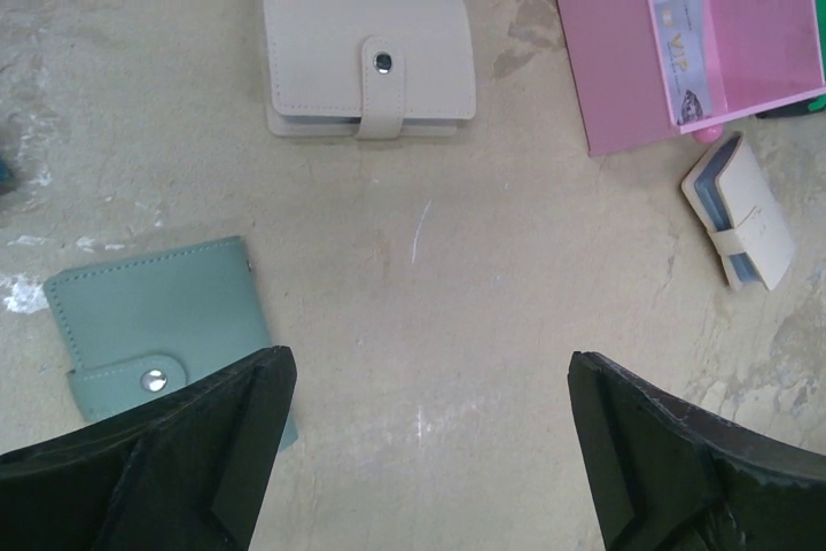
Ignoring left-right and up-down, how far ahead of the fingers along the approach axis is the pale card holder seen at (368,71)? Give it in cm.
approx. 15.1 centimetres
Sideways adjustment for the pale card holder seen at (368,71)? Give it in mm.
left by 34 millimetres
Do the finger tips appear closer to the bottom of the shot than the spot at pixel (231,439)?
no
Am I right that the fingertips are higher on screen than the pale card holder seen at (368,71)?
no
